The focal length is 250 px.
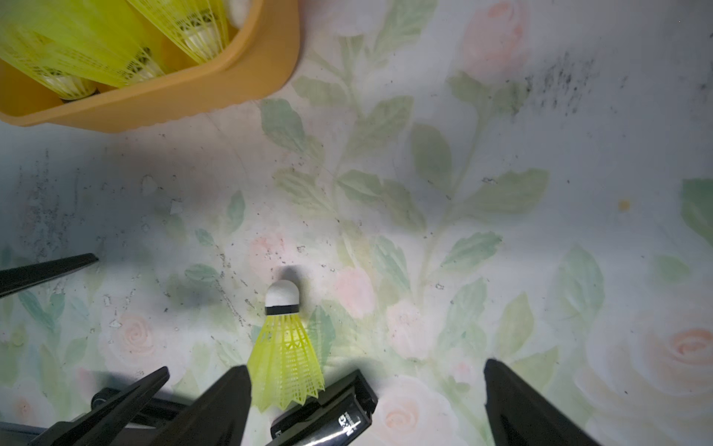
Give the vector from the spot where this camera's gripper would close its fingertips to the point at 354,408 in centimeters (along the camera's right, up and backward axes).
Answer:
(-0.4, -6.9, -8.7)

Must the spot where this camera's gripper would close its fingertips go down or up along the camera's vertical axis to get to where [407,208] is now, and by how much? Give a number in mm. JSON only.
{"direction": "up", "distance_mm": 67}

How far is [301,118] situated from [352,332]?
0.556 feet

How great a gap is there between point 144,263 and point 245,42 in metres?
0.228

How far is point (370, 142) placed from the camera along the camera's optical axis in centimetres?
19.4

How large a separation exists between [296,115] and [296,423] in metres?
0.236

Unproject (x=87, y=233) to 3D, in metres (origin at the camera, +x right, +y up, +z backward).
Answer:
(-0.287, -0.003, -0.264)

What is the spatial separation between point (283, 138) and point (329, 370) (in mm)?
188

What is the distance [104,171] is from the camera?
0.255 meters

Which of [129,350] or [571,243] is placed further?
[129,350]

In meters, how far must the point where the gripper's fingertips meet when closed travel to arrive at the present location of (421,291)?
0.110

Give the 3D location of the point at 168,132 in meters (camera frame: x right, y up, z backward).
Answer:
(-0.179, 0.086, -0.235)

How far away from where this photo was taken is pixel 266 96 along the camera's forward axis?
0.678 feet

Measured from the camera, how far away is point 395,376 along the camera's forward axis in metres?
0.204

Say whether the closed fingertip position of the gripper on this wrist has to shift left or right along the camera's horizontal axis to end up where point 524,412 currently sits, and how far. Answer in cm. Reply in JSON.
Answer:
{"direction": "right", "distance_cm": 4.4}

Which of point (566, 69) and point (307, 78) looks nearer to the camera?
point (566, 69)

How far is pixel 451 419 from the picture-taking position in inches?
7.78

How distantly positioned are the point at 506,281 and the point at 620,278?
0.069 meters

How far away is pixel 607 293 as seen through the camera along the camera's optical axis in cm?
16.8

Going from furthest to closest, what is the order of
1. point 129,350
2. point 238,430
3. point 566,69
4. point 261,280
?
1. point 129,350
2. point 261,280
3. point 566,69
4. point 238,430

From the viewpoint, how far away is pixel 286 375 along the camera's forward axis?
0.183 meters

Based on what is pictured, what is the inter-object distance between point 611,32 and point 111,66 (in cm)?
33.3

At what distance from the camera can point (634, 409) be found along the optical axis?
0.170 m

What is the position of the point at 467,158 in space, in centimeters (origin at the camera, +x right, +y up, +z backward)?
(7.8, 4.8, -18.0)

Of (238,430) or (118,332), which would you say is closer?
(238,430)

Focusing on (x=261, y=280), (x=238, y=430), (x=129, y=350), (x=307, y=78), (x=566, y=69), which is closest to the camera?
(x=238, y=430)

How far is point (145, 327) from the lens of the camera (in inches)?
10.14
